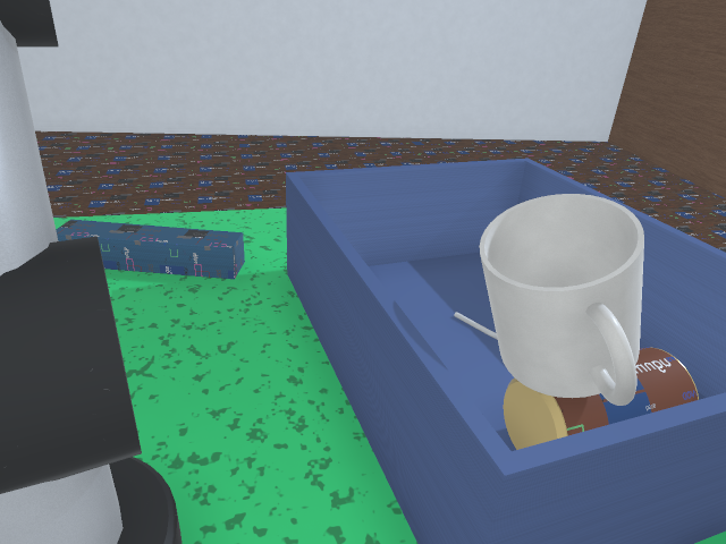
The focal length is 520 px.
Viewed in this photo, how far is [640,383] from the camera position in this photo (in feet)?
1.167

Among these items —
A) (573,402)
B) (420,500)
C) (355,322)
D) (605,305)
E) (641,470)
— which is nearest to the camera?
(641,470)

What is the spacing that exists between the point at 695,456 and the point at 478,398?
177mm

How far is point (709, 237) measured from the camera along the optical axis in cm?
248.9

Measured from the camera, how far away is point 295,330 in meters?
0.502

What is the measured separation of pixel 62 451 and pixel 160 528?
108 mm

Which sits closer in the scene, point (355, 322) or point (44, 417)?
point (44, 417)

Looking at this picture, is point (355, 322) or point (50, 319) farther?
point (355, 322)

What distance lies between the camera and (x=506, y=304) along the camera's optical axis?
1.001ft

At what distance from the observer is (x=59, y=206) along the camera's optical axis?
2393 mm

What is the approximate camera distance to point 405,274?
1.985ft

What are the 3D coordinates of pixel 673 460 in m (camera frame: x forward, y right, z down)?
(0.261, 0.155, 0.094)

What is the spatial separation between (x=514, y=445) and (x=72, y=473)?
0.283 m

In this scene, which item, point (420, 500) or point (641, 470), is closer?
point (641, 470)

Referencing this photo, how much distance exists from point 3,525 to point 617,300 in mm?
301

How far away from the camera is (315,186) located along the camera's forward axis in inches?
21.57

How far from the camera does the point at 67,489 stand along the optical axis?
223 mm

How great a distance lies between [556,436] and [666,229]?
0.239 meters

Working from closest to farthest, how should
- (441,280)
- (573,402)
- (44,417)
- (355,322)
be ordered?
(44,417)
(573,402)
(355,322)
(441,280)

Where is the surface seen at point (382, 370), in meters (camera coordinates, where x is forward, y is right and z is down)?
(0.336, 0.013, 0.063)

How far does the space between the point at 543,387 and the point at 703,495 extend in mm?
101

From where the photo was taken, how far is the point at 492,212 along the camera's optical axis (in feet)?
2.118

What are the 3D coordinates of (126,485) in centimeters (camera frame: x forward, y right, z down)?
(29.9, -13.5, 12.2)
